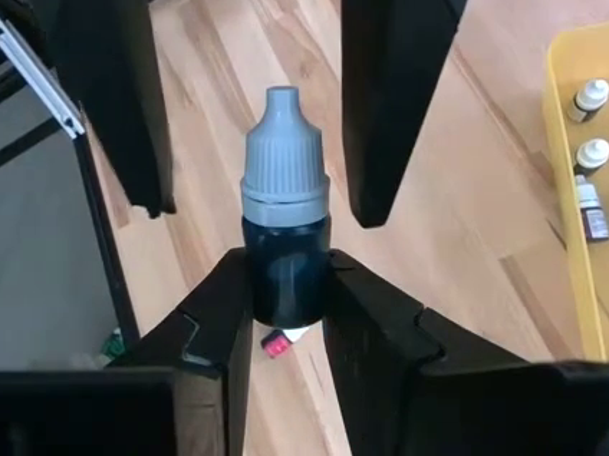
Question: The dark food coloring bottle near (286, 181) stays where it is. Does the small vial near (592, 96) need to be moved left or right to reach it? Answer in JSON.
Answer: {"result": "left"}

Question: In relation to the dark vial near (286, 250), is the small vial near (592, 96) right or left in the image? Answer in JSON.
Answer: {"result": "right"}

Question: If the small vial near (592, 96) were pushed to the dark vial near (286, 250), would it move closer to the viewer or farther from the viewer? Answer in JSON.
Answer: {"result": "closer"}

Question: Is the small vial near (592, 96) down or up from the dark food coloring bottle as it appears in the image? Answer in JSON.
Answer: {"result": "up"}

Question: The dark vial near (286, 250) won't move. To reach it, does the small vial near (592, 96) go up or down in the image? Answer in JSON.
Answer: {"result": "down"}

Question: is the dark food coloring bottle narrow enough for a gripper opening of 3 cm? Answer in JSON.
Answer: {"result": true}

